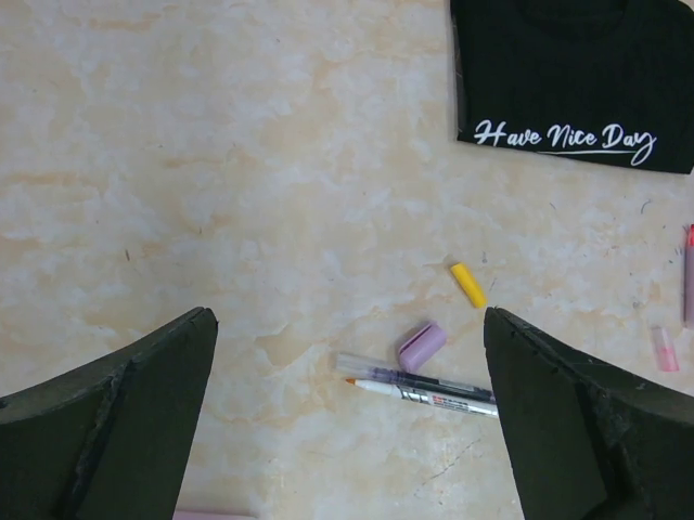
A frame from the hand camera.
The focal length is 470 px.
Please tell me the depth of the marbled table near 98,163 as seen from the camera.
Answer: 36.2 cm
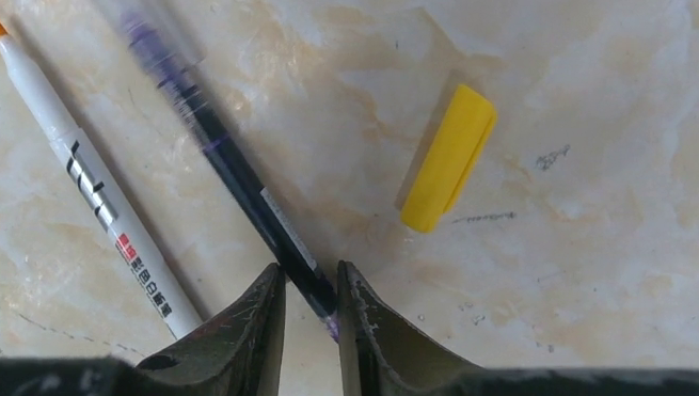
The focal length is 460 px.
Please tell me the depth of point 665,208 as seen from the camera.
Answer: 14.4 cm
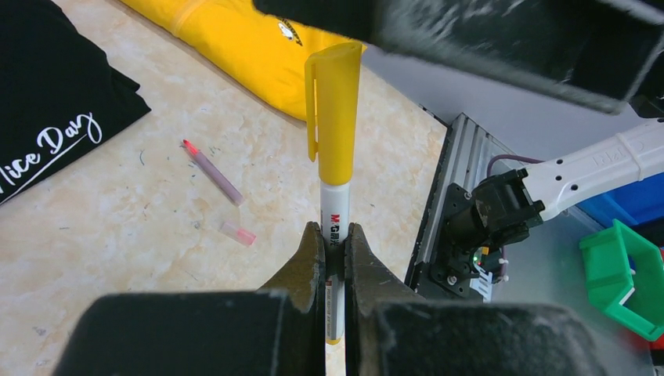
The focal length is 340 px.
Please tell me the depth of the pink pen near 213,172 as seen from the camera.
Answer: 40.8 cm
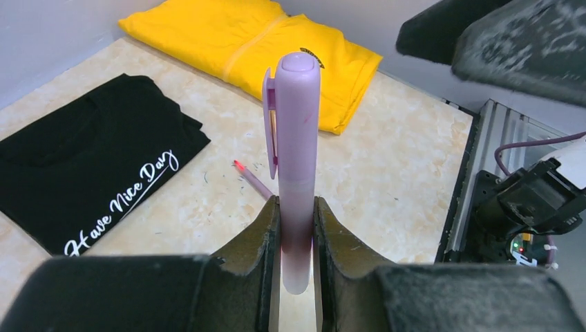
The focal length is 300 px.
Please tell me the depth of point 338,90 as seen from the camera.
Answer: 58.1 cm
